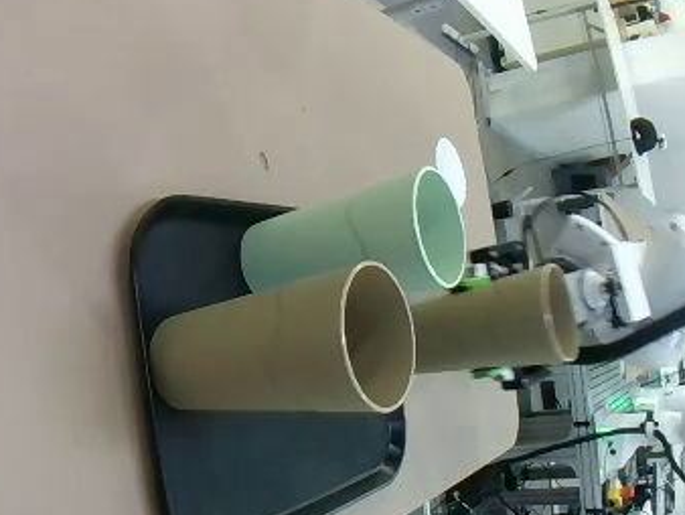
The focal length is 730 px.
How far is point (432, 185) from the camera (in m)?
0.52
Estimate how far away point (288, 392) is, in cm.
41.5
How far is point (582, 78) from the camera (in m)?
3.63
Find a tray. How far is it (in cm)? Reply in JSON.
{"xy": [244, 477], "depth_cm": 54.8}
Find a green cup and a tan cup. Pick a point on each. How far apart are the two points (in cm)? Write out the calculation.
Green cup: pixel (402, 224), depth ≈ 47.7 cm
Tan cup: pixel (321, 341), depth ≈ 38.7 cm
Difference across the image ≈ 9.6 cm
Depth difference = 47.7 − 38.7 = 9.0 cm
Total distance = √(difference across the image² + depth difference²) = √(9.6² + 9.0²) = 13.2 cm
